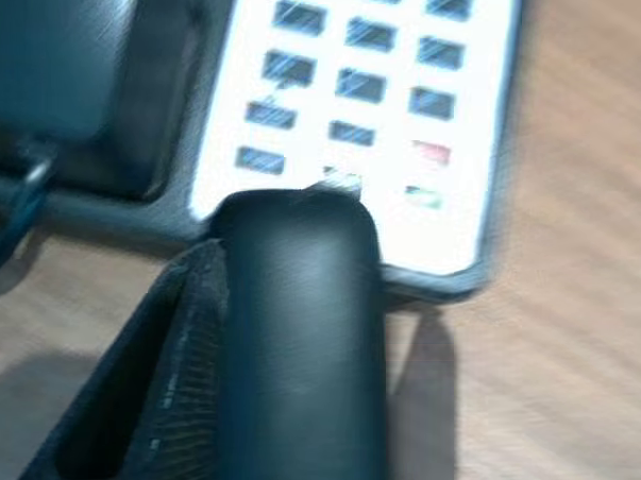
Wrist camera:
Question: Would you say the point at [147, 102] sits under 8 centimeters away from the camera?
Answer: No

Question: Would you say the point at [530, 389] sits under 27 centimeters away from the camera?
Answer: Yes

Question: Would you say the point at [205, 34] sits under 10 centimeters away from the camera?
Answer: No

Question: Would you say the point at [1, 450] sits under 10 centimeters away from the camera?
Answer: No

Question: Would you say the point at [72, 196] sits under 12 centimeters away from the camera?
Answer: No

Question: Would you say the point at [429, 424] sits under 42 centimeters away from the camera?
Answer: Yes

